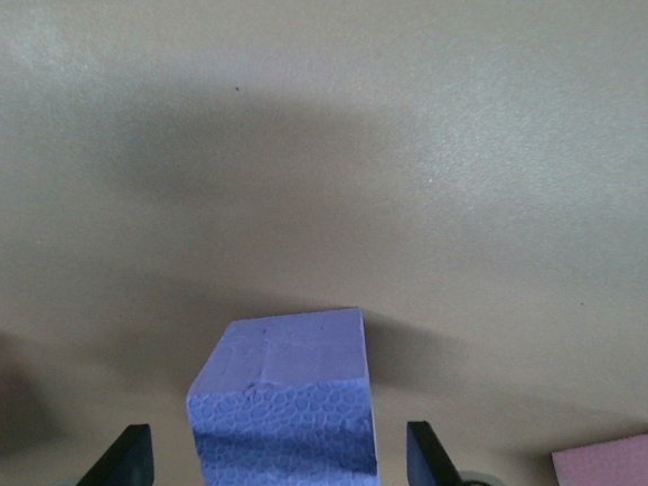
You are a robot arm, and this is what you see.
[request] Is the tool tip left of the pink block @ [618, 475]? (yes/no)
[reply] Yes.
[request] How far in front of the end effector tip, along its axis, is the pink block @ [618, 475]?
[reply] Still 1.0 cm.
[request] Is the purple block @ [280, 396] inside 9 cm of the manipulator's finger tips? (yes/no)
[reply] Yes.
